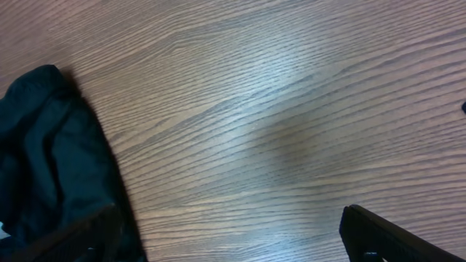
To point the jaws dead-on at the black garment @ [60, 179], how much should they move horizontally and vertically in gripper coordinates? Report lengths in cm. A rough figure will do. 24 centimetres to the left and 13 centimetres down
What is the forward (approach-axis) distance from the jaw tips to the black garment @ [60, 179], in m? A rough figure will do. 0.20 metres
